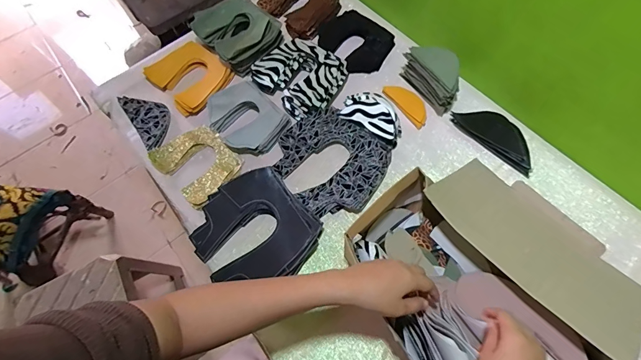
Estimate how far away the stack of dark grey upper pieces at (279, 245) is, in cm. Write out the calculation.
Edge pixels: (211, 281), (299, 200)
Physical size ≈ 20.1 cm
Size in pixels = √((299 − 211)² + (281 − 200)²) = 120 px
Focal length ≈ 360 px
Depth = focal length × physical size / size in pixels = 360 × 20.1 / 120 = 60.3 cm
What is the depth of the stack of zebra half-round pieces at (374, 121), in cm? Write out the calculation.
Edge pixels: (344, 100), (401, 133)
Physical size ≈ 12.2 cm
Size in pixels = √((401 − 344)² + (133 − 100)²) = 66 px
Depth = focal length × physical size / size in pixels = 360 × 12.2 / 66 = 66.5 cm
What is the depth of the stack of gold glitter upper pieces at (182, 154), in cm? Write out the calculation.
Edge pixels: (150, 151), (203, 206)
Physical size ≈ 14.7 cm
Size in pixels = √((203 − 150)² + (206 − 151)²) = 76 px
Depth = focal length × physical size / size in pixels = 360 × 14.7 / 76 = 69.6 cm
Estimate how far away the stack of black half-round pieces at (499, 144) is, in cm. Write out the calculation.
Edge pixels: (451, 112), (531, 169)
Physical size ≈ 18.0 cm
Size in pixels = √((531 − 451)² + (169 − 112)²) = 98 px
Depth = focal length × physical size / size in pixels = 360 × 18.0 / 98 = 66.1 cm
